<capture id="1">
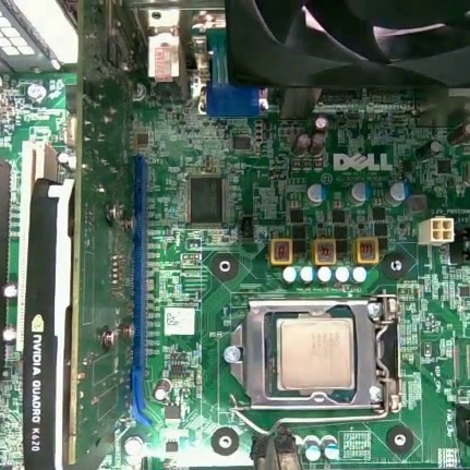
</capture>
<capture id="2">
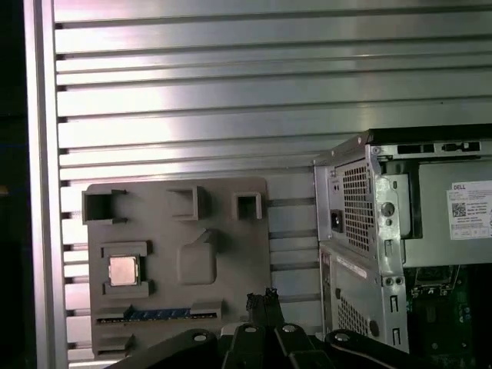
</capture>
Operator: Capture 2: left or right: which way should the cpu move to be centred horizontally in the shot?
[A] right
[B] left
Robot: A
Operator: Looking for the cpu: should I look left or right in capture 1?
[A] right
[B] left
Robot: A
